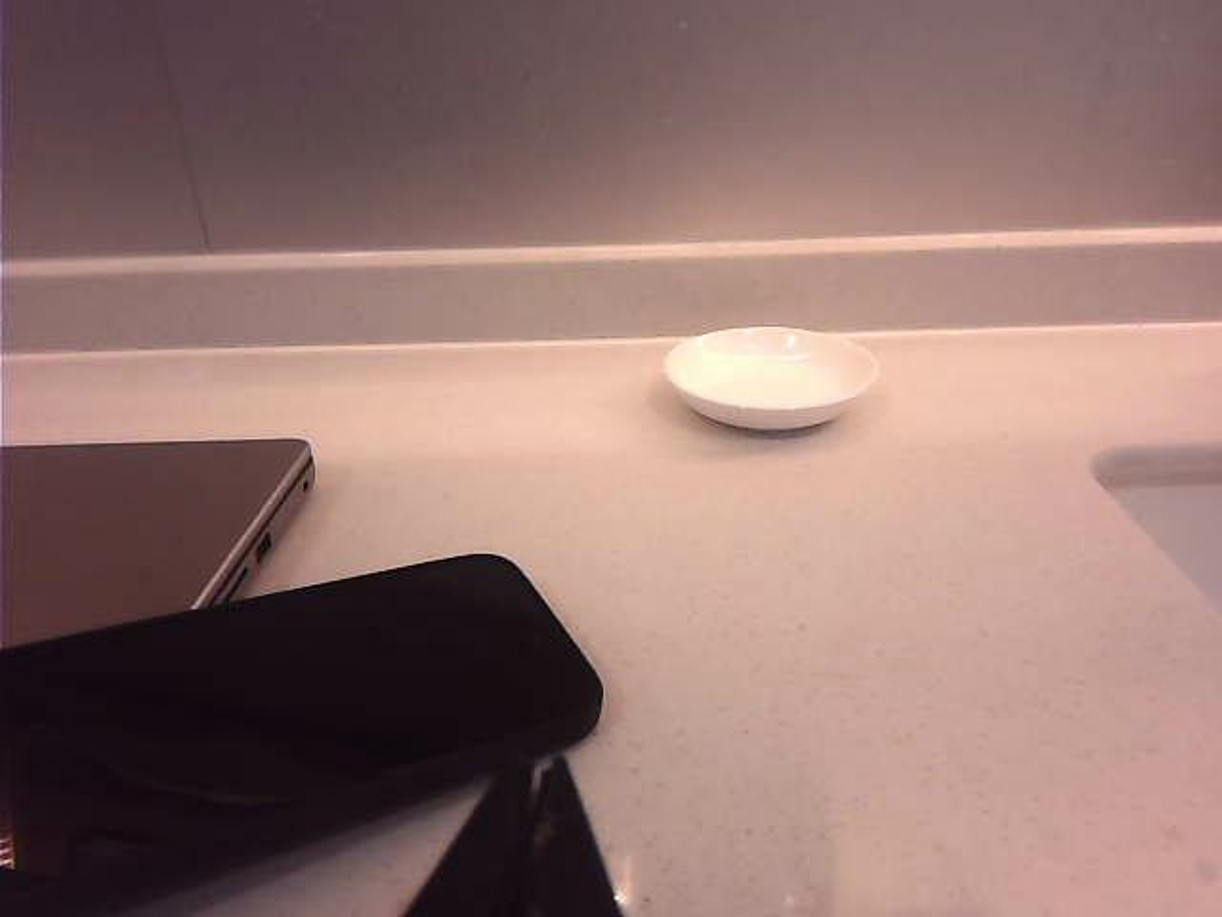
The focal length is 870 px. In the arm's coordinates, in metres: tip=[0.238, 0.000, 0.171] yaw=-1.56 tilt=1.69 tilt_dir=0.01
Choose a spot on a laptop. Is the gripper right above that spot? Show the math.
Laptop: at (121, 533)
Where the gripper would land: below the image
Gap right in the image ≈ -0.168 m
Gap up in the image ≈ 0.186 m
Image right, in the arm's axes = (cos(yaw), sin(yaw)) = (cos(-1.56), sin(-1.56)) = (0.011, -1.000)
Image up, in the arm's axes = (-sin(yaw), cos(yaw)) = (1.000, 0.011)
Move = gap right * image right + gap up * image up = -0.168 * (0.011, -1.000) + 0.186 * (1.000, 0.011) = (0.184, 0.170) m
Goal = tip + move = (0.238, 0.000) + (0.184, 0.170) = (0.422, 0.170) m
Distance to move = sqrt(0.184^2 + 0.170^2) = 0.251 m
Lined up (within 0.02 m)? 0.251 >= 0.02, so no
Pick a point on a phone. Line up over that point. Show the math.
Phone: at (180, 746)
Where the gripper would land: below the image
Gap right in the image ≈ -0.106 m
Gap up in the image ≈ 0.096 m
Image right, in the arm's axes = (cos(yaw), sin(yaw)) = (cos(-1.56), sin(-1.56)) = (0.011, -1.000)
Image up, in the arm's axes = (-sin(yaw), cos(yaw)) = (1.000, 0.011)
Move = gap right * image right + gap up * image up = -0.106 * (0.011, -1.000) + 0.096 * (1.000, 0.011) = (0.095, 0.107) m
Goal = tip + move = (0.238, 0.000) + (0.095, 0.107) = (0.333, 0.107) m
Distance to move = sqrt(0.095^2 + 0.107^2) = 0.143 m
Lined up to begin with (within 0.02 m)? 0.143 >= 0.02, so no
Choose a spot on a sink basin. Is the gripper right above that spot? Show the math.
Sink basin: at (1169, 486)
Where the gripper would land: below the image
Gap right in the image ≈ 0.224 m
Gap up in the image ≈ 0.248 m
Image right, in the arm's axes = (cos(yaw), sin(yaw)) = (cos(-1.56), sin(-1.56)) = (0.011, -1.000)
Image up, in the arm's axes = (-sin(yaw), cos(yaw)) = (1.000, 0.011)
Move = gap right * image right + gap up * image up = 0.224 * (0.011, -1.000) + 0.248 * (1.000, 0.011) = (0.250, -0.221) m
Goal = tip + move = (0.238, 0.000) + (0.250, -0.221) = (0.488, -0.221) m
Distance to move = sqrt(0.250^2 + (-0.221)^2) = 0.334 m
Lined up (within 0.02 m)? 0.334 >= 0.02, so no
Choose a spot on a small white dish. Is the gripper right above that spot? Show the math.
Small white dish: at (749, 377)
Where the gripper would land: below the image
Gap right in the image ≈ 0.066 m
Gap up in the image ≈ 0.346 m
Image right, in the arm's axes = (cos(yaw), sin(yaw)) = (cos(-1.56), sin(-1.56)) = (0.011, -1.000)
Image up, in the arm's axes = (-sin(yaw), cos(yaw)) = (1.000, 0.011)
Move = gap right * image right + gap up * image up = 0.066 * (0.011, -1.000) + 0.346 * (1.000, 0.011) = (0.347, -0.062) m
Goal = tip + move = (0.238, 0.000) + (0.347, -0.062) = (0.585, -0.062) m
Distance to move = sqrt(0.347^2 + (-0.062)^2) = 0.352 m
Lined up (within 0.02 m)? 0.352 >= 0.02, so no
